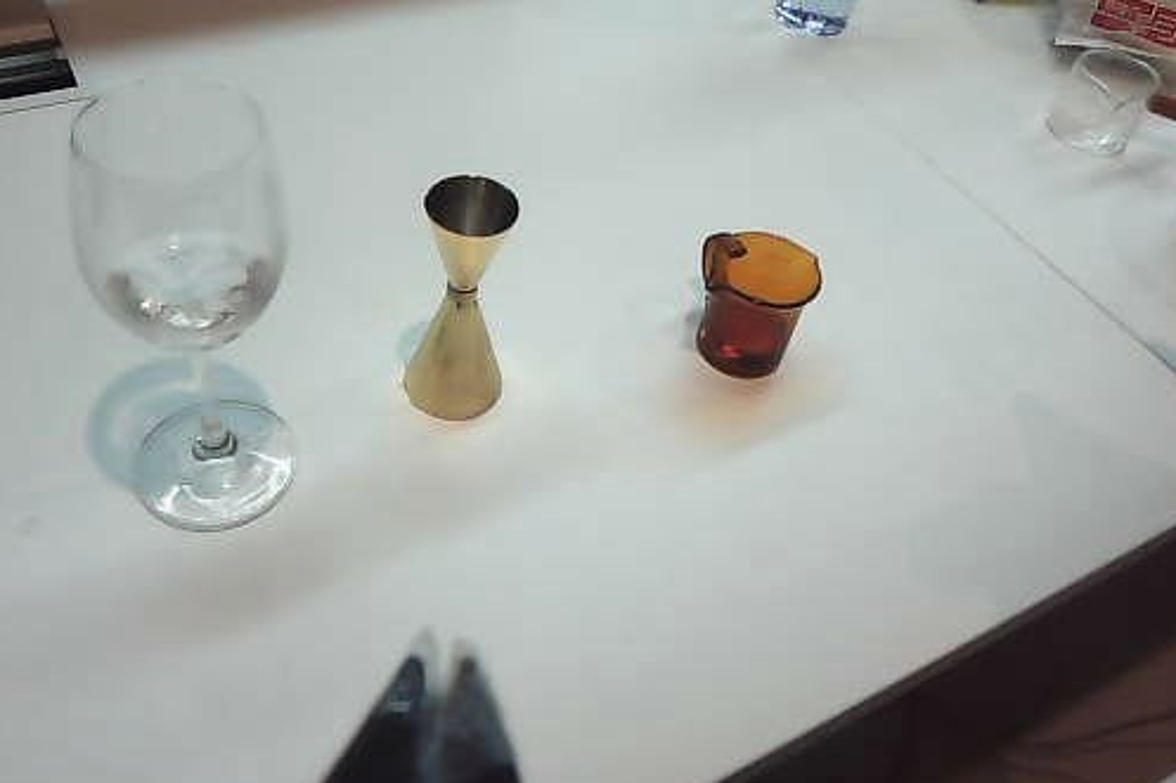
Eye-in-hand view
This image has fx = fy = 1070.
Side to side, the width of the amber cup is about 0.051 m.
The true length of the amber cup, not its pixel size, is 0.080 m.
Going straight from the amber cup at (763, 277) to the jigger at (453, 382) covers 0.177 m.
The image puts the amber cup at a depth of 0.581 m.
